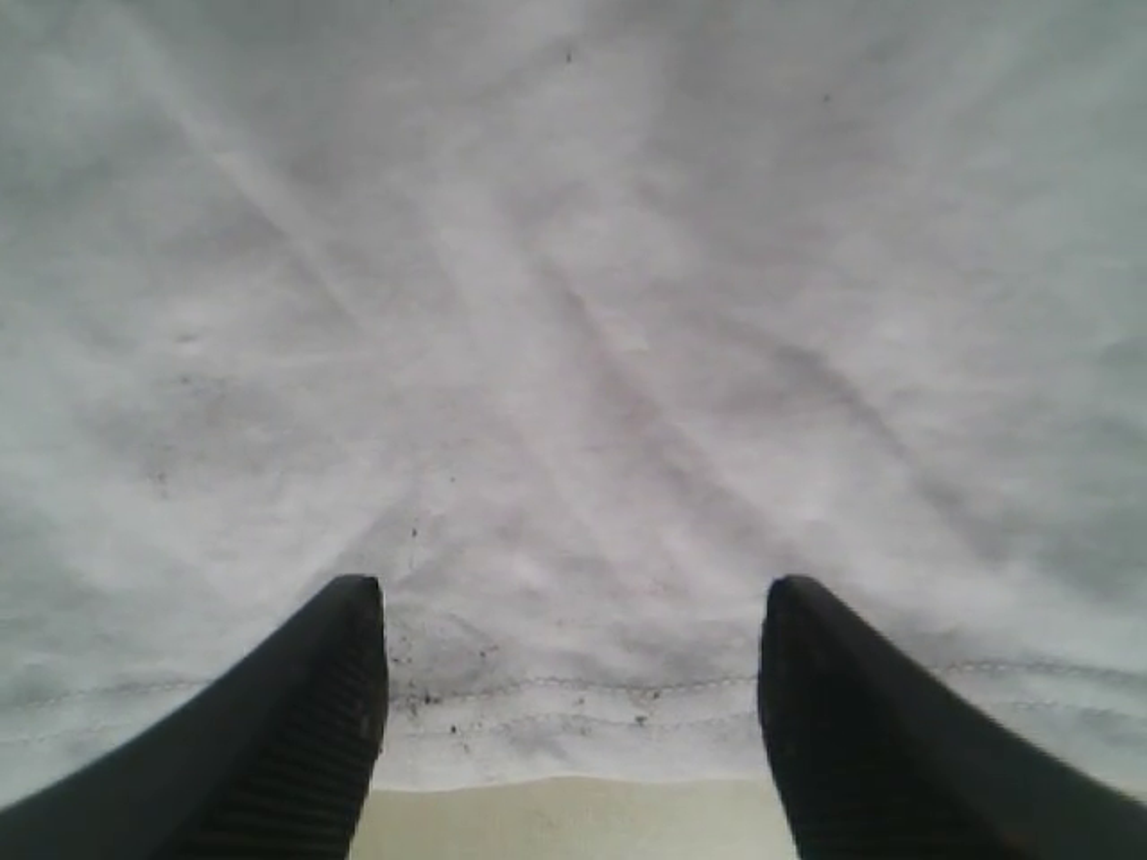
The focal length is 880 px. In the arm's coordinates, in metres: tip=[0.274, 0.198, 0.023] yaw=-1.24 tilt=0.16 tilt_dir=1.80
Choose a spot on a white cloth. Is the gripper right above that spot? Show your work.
White cloth: at (579, 321)
Going straight down, the gripper lands at: (613, 508)
Error right in the image ≈ -0.008 m
Error up in the image ≈ 0.033 m
Image right, in the arm's axes = (cos(yaw), sin(yaw)) = (cos(-1.24), sin(-1.24)) = (0.325, -0.946)
Image up, in the arm's axes = (-sin(yaw), cos(yaw)) = (0.946, 0.325)
Move = error right × image right + error up × image up = -0.008 × (0.325, -0.946) + 0.033 × (0.946, 0.325) = (0.029, 0.018) m
New position = tip + move = (0.274, 0.198) + (0.029, 0.018) = (0.303, 0.216) m
Length of the move = √(0.029² + 0.018²) = 0.034 m
Lined up (within 0.02 m)? 0.034 ≥ 0.02, so no
